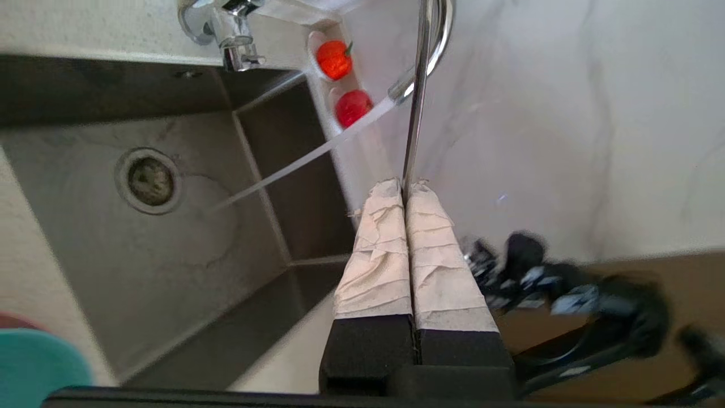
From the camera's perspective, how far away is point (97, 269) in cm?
56.4

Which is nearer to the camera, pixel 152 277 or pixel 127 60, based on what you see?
pixel 127 60

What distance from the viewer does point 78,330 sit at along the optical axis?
0.328 m

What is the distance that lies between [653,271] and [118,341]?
0.932 metres

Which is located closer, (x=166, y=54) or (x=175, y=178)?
(x=166, y=54)

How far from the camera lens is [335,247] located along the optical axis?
84.0 centimetres

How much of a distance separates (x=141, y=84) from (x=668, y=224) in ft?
2.932

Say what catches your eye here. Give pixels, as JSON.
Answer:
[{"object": "thin spoon handle", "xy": [416, 107]}]

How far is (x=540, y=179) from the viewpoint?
28.75 inches

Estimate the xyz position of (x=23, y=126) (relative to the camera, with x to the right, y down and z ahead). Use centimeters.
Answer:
(-46.8, -11.4, 50.3)

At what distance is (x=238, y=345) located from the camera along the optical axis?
1.866 ft

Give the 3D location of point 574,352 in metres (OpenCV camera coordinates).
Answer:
(0.378, 0.257, 0.659)

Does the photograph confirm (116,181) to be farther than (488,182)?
No

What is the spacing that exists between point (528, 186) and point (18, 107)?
81.5 cm

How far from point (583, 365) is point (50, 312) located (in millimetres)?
770

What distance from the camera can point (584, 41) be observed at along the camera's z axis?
64.0cm

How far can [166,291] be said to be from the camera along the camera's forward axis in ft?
2.108

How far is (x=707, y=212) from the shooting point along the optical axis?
625mm
